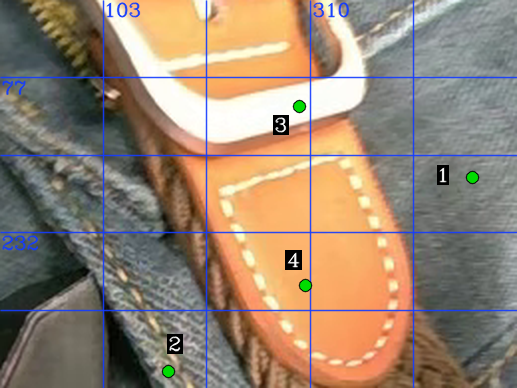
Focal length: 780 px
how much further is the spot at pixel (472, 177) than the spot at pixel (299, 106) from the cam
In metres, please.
approximately 0.024 m
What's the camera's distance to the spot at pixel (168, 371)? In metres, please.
approximately 0.096 m
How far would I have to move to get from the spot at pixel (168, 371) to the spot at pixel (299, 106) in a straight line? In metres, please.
approximately 0.038 m
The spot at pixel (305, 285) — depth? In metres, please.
approximately 0.101 m
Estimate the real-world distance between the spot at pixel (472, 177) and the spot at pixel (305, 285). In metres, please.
approximately 0.044 m
